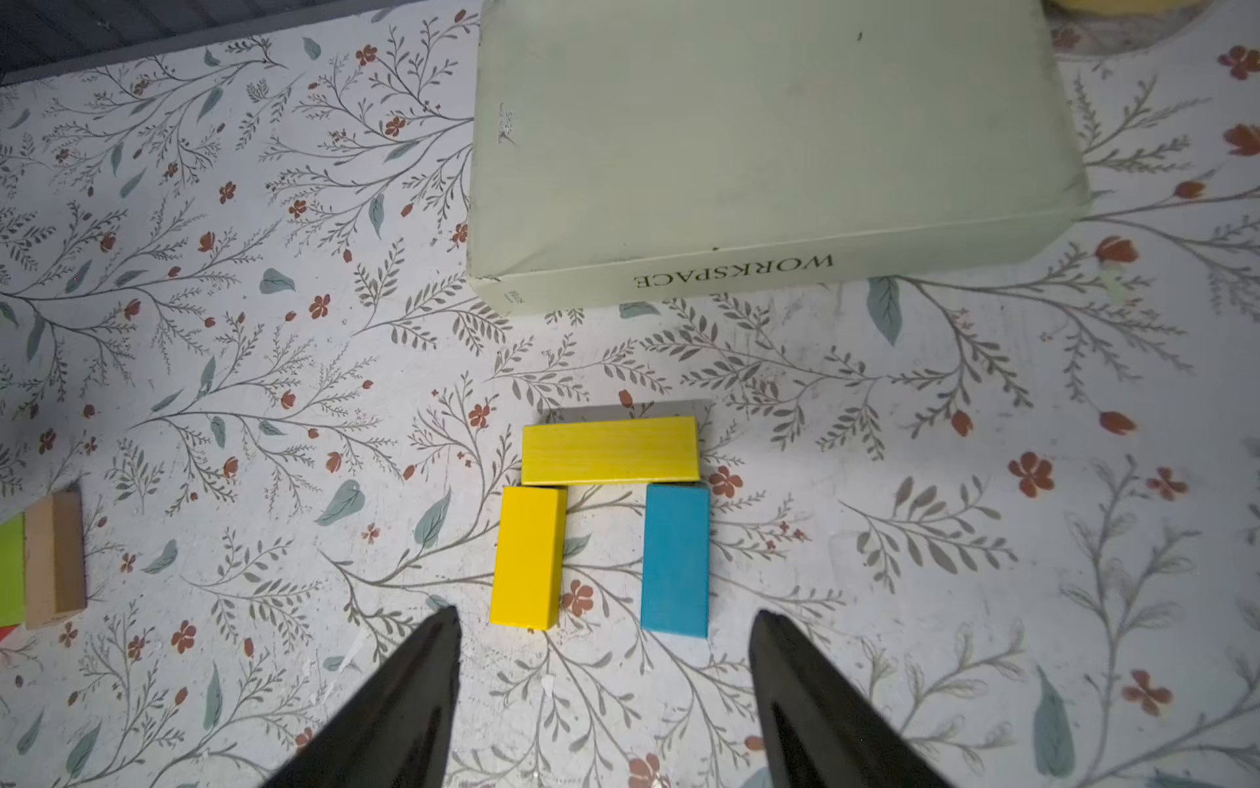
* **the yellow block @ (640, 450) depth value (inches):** 8.5
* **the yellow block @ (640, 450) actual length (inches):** 3.5
